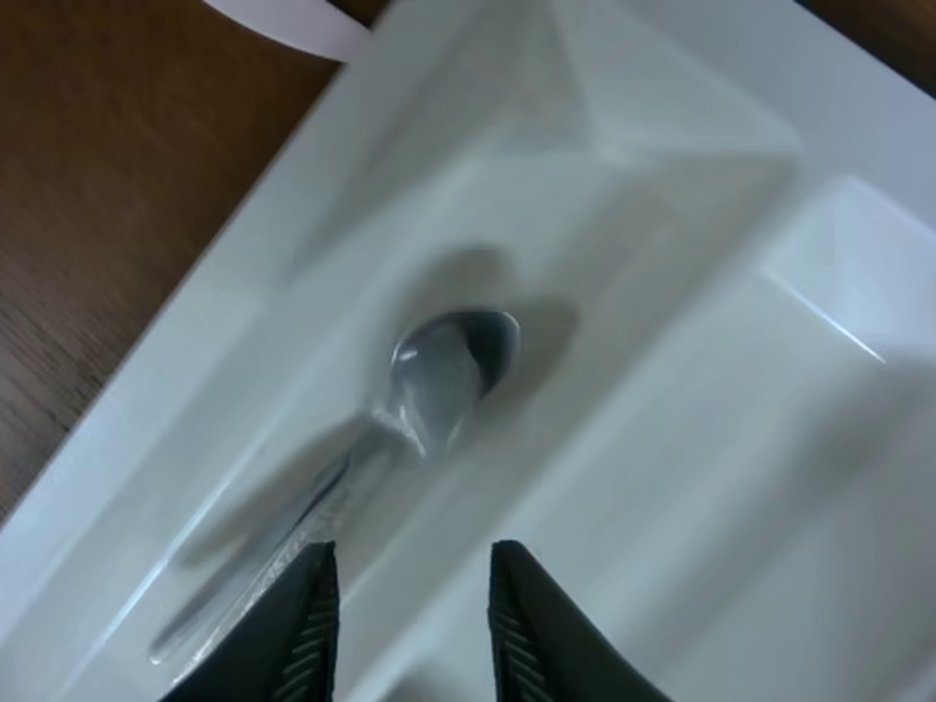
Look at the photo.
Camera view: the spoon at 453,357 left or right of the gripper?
right
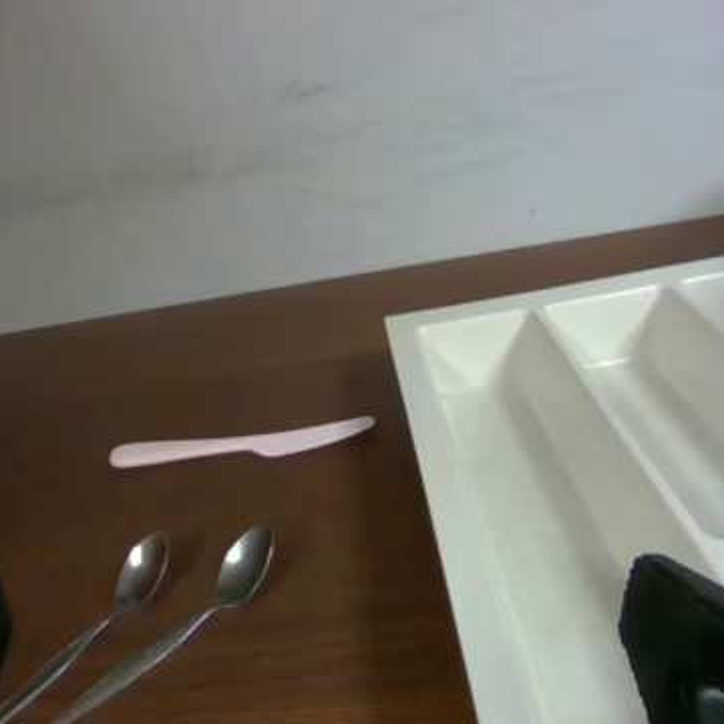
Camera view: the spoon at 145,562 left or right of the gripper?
left
